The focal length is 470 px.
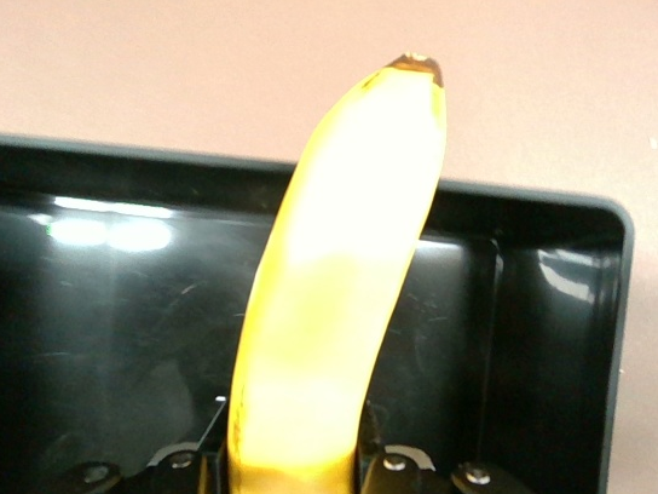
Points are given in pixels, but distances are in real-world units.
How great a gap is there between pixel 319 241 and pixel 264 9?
214 mm

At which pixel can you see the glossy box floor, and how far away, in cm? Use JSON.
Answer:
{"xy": [94, 332], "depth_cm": 26.2}

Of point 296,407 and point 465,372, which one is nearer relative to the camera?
point 296,407

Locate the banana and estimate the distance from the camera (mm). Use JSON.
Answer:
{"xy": [335, 320], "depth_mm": 109}

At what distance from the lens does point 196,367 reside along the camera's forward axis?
0.863 feet

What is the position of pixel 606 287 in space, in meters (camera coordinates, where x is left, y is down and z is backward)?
(-0.116, 0.017, -0.195)

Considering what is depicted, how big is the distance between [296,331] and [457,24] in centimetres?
23.6

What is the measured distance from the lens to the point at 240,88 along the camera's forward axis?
0.268 metres

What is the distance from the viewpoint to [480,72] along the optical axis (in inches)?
10.79

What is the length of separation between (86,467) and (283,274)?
66 millimetres

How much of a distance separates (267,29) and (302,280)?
210 mm

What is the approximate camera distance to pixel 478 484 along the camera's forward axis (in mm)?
104

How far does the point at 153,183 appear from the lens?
0.719 ft

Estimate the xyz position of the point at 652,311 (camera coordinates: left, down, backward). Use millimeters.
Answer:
(-191, 38, -274)

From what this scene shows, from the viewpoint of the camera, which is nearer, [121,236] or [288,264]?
[288,264]

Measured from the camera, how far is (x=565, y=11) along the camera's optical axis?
0.277 meters

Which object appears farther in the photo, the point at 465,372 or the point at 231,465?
the point at 465,372

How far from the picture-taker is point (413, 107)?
0.109 metres

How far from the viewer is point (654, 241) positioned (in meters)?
0.276
